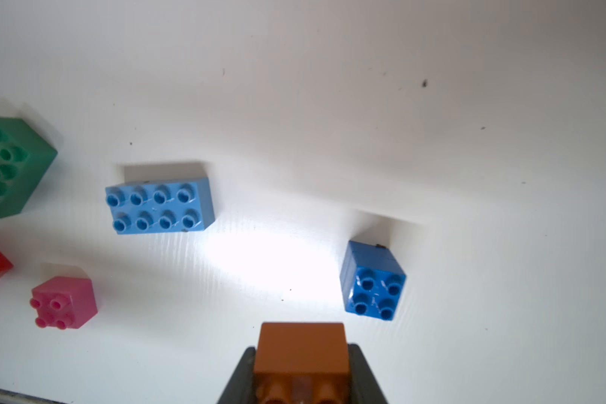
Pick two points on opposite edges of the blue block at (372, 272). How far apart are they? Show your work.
Actual span ≈ 4.6 cm
Endpoints: (363, 315), (379, 246)
Apparent span = √((379 - 363)² + (315 - 246)²) = 71 px
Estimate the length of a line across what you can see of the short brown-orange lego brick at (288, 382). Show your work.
Actual span ≈ 2.8 cm
Endpoints: (255, 382), (349, 382)
Apparent span = 349 - 255 = 94 px
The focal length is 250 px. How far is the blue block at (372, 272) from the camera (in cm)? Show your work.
Depth = focal length × actual span / apparent span = 250 × 4.6 / 71 = 16.2 cm
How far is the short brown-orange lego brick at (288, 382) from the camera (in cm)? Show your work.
Depth = focal length × actual span / apparent span = 250 × 2.8 / 94 = 7.4 cm
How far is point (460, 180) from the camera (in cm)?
17.6
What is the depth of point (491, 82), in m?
0.160
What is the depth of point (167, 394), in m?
0.235
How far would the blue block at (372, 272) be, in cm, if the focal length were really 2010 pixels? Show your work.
Depth = focal length × actual span / apparent span = 2010 × 4.6 / 71 = 130.2 cm
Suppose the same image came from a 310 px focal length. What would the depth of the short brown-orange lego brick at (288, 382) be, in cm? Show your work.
Depth = focal length × actual span / apparent span = 310 × 2.8 / 94 = 9.2 cm
